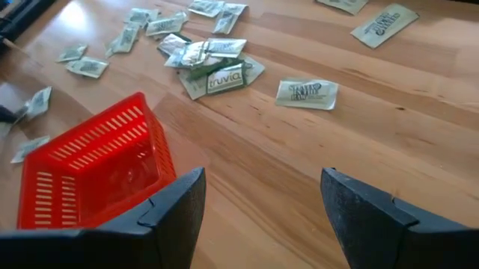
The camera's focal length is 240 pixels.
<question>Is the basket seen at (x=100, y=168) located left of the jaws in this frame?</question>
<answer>Yep</answer>
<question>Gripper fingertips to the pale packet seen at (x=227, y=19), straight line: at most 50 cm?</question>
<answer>Yep</answer>
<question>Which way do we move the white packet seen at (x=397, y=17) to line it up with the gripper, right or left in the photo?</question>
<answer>Left</answer>
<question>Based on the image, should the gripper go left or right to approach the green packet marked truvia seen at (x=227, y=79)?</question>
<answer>Left</answer>
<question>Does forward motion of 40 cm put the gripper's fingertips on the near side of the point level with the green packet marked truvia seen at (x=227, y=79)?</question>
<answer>Nope</answer>
